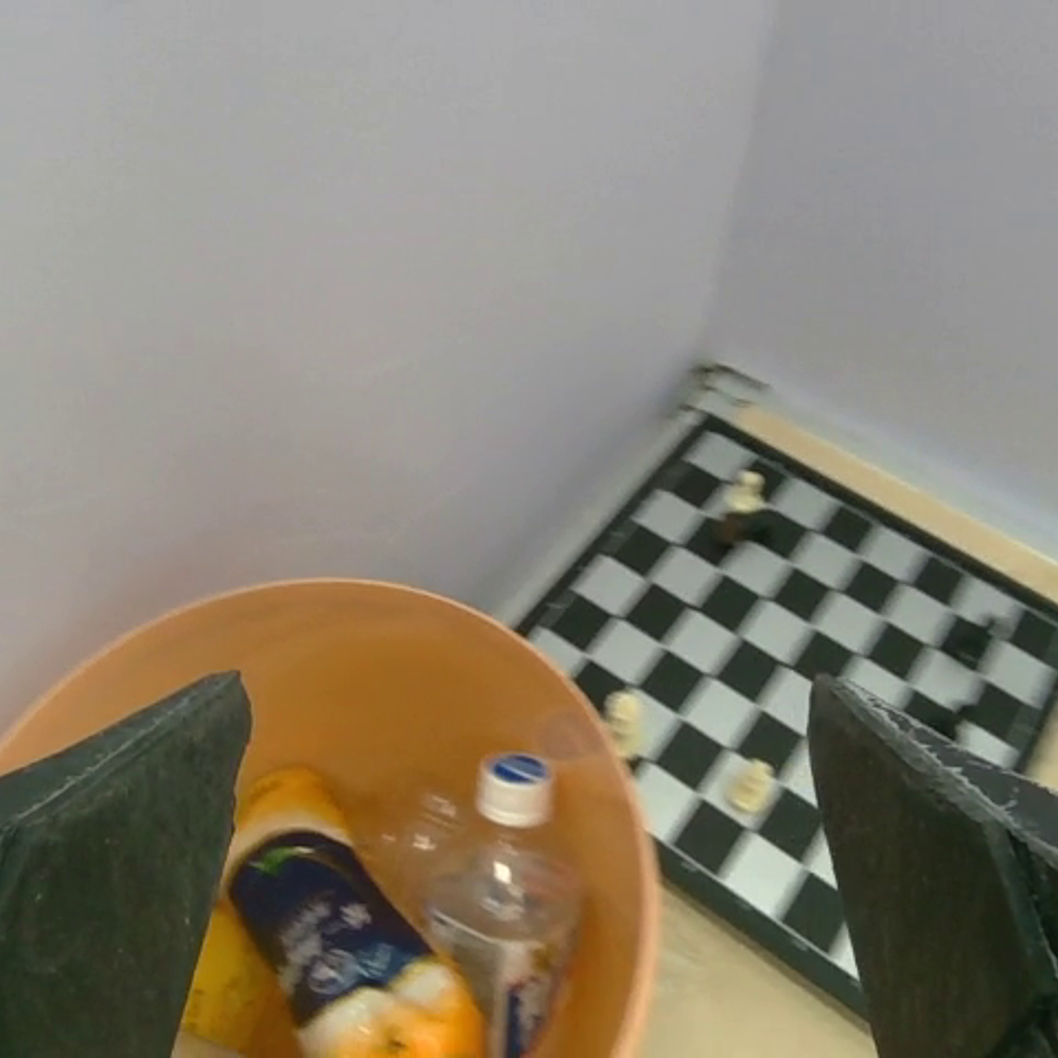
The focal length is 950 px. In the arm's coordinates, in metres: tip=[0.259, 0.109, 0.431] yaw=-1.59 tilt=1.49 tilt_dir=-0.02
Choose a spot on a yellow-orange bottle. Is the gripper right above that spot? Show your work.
Yellow-orange bottle: pixel (380, 1001)
Going straight down, the gripper lands: below the picture
Offset right in the picture ~ -0.052 m
Offset up in the picture ~ 0.001 m
Picture right, in the arm's axes = (cos(yaw), sin(yaw)) = (cos(-1.59), sin(-1.59)) = (-0.019, -1.000)
Picture up, in the arm's axes = (-sin(yaw), cos(yaw)) = (1.000, -0.019)
Move = offset right * picture right + offset up * picture up = -0.052 * (-0.019, -1.000) + 0.001 * (1.000, -0.019) = (0.002, 0.052) m
Goal = tip + move = (0.259, 0.109) + (0.002, 0.052) = (0.261, 0.161) m
Length of the move = sqrt(0.002**2 + 0.052**2) = 0.052 m
Lined up (within 0.02 m)? 0.052 >= 0.02, so no
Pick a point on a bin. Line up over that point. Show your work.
Bin: pixel (397, 688)
Going straight down, the gripper lands: below the picture
Offset right in the picture ~ -0.057 m
Offset up in the picture ~ 0.120 m
Picture right, in the arm's axes = (cos(yaw), sin(yaw)) = (cos(-1.59), sin(-1.59)) = (-0.019, -1.000)
Picture up, in the arm's axes = (-sin(yaw), cos(yaw)) = (1.000, -0.019)
Move = offset right * picture right + offset up * picture up = -0.057 * (-0.019, -1.000) + 0.120 * (1.000, -0.019) = (0.121, 0.055) m
Goal = tip + move = (0.259, 0.109) + (0.121, 0.055) = (0.380, 0.164) m
Length of the move = sqrt(0.121**2 + 0.055**2) = 0.133 m
Lined up before moving (within 0.02 m)? 0.133 >= 0.02, so no
